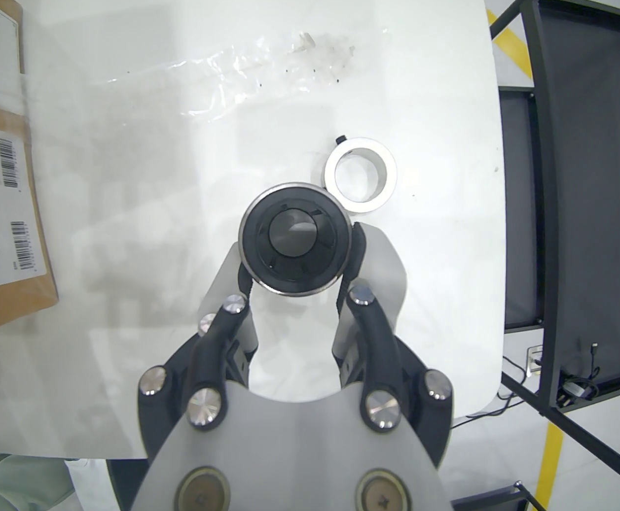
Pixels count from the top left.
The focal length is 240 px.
Q: Depth-wise, the spot at (341,219) or the spot at (279,299): which comes first? Reply in plain English.
A: Of the spot at (341,219) and the spot at (279,299), the camera is closer to the spot at (341,219).
Q: Estimate the distance between the camera and the spot at (431,52). In m, please. Reply in plain English.
A: The estimated depth of the spot at (431,52) from the camera is 0.161 meters.
Q: How far off is the spot at (484,26) from whoever took this picture (m)? Reply in plain English.
A: Measured from the camera, the spot at (484,26) is 0.160 meters away.
Q: Tell me how far it is between the spot at (484,26) and the spot at (97,227). In m, please. Reply in plain English.
A: The distance separating the spot at (484,26) and the spot at (97,227) is roughly 0.333 meters.
Q: Depth of the spot at (60,146) from the viewer (m)? Reply in plain English.
A: The z-distance from the camera to the spot at (60,146) is 0.148 meters.
Q: What is the direct line distance between the spot at (341,219) and the spot at (279,299) (m)? Reply in plain English.
A: A straight line from the spot at (341,219) to the spot at (279,299) would be 0.099 meters long.
Q: Determine the distance from the spot at (60,146) to the spot at (273,157). In m, please. Reply in plain English.
A: The 3D distance between the spot at (60,146) and the spot at (273,157) comes to 0.156 meters.
